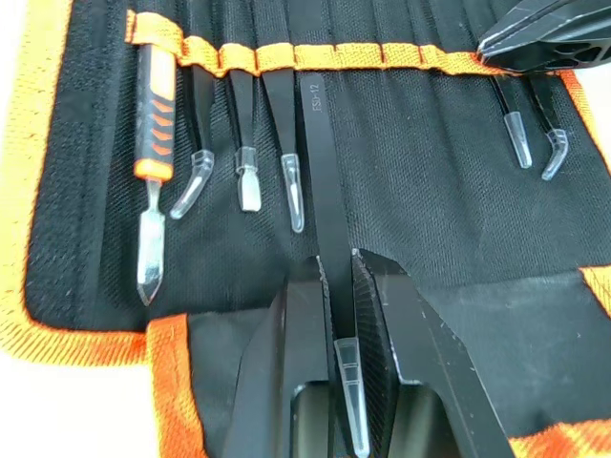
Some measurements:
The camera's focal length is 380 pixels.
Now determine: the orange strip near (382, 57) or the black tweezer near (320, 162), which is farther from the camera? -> That would be the orange strip.
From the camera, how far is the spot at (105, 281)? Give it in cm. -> 10.1 cm or so.
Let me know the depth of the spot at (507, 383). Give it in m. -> That's 0.116 m.
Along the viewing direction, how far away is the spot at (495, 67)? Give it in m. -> I'd say 0.155 m.
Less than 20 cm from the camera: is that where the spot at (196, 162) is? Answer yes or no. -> Yes.
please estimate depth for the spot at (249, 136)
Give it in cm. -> Somewhere near 12.5 cm.
